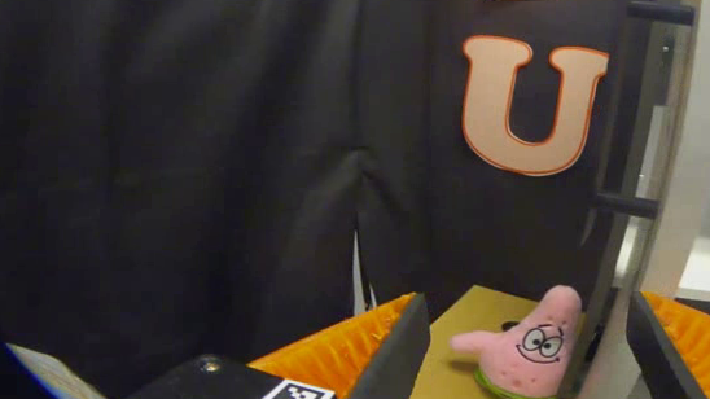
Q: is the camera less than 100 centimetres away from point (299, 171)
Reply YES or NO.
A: YES
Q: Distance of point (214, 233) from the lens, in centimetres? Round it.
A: 68 centimetres
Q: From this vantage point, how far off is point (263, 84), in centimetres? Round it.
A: 68 centimetres
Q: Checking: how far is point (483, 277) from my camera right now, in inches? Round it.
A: 33 inches
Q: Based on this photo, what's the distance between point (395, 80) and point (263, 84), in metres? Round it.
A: 0.27 metres
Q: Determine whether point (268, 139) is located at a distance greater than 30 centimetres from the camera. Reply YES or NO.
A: YES
